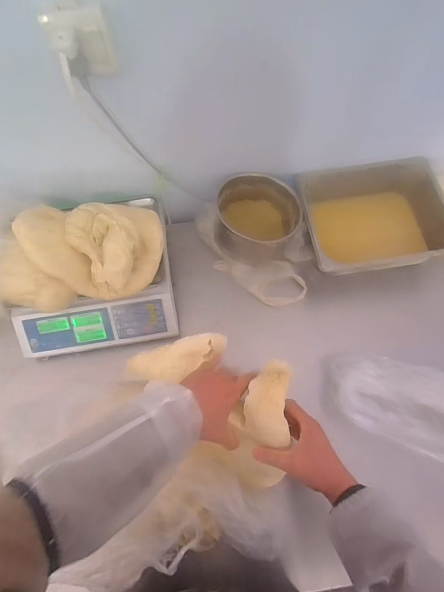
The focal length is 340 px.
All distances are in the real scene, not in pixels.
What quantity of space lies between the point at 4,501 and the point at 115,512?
10.7 centimetres

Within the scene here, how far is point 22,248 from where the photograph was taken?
0.601m

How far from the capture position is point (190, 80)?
73.0 cm

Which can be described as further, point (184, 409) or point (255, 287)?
point (255, 287)

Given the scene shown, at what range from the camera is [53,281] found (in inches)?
24.65

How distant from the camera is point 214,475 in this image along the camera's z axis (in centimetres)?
56.2

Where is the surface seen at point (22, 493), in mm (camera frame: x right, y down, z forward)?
(-183, 182, 311)

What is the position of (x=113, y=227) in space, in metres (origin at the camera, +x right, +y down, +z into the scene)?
(-0.210, -0.132, 0.656)

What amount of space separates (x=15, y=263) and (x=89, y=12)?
0.412m

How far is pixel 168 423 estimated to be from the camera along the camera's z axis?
41.1cm

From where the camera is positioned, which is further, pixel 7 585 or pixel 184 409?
pixel 184 409

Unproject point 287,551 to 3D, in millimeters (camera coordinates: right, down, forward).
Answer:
(199, 775, 1030)

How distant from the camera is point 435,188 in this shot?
0.788 m

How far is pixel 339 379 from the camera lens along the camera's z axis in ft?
2.186

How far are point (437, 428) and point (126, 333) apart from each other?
2.208 feet

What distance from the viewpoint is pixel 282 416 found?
514mm

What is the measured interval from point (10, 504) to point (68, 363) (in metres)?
0.508

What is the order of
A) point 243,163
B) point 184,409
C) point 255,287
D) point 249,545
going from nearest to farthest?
point 184,409 < point 249,545 < point 255,287 < point 243,163

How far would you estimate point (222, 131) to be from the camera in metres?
0.824

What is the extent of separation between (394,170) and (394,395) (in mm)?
538

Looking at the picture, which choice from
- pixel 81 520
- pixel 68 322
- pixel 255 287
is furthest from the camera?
pixel 255 287

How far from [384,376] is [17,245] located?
2.533 feet
